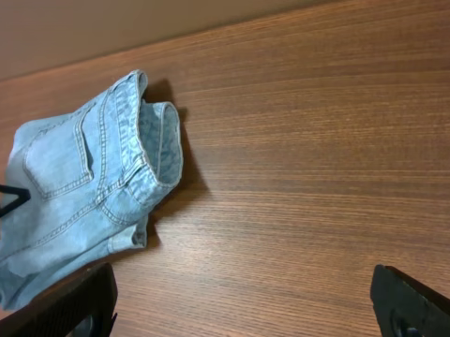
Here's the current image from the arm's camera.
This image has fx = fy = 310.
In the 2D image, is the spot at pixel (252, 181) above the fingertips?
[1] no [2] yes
[2]
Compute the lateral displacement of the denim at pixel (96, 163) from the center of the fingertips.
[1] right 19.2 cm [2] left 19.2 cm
[2]
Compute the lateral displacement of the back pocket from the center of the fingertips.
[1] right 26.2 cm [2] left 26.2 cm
[2]
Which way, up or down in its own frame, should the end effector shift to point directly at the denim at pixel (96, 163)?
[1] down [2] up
[1]
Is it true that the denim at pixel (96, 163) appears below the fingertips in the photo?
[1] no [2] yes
[1]
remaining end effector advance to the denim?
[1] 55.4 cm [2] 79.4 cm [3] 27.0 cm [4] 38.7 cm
[3]
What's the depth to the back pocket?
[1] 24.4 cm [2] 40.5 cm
[2]
